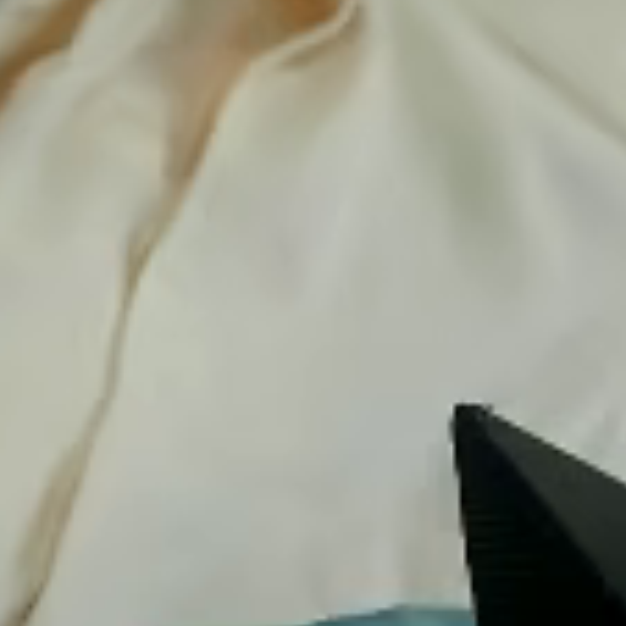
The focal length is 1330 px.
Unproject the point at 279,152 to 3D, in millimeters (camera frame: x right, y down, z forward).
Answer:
(-7, -33, 273)

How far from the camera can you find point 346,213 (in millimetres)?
295

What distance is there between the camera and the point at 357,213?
29.7cm

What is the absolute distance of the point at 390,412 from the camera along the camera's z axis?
0.340 m

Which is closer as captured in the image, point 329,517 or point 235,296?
point 235,296

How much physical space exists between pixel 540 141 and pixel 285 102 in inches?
3.37

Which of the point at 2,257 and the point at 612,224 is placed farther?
the point at 612,224

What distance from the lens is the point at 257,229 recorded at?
10.99 inches

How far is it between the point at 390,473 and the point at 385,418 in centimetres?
2.0

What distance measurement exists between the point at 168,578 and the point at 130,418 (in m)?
0.052

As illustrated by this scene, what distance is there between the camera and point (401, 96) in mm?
290

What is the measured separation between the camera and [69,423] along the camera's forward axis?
269 mm

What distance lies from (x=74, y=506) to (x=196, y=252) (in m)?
0.061

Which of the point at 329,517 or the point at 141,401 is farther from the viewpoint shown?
the point at 329,517

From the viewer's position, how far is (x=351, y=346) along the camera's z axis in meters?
0.317

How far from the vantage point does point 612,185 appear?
0.356 m

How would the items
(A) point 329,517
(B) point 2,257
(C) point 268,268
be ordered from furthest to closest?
1. (A) point 329,517
2. (C) point 268,268
3. (B) point 2,257

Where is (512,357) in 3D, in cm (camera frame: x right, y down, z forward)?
(5.3, 1.2, 36.4)

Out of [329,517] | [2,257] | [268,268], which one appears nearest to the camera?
[2,257]

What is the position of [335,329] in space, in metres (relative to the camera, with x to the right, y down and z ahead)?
(0.005, 0.004, 0.310)

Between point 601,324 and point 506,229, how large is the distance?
0.064 meters

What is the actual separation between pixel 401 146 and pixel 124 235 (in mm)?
73

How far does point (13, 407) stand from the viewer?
25.7 cm
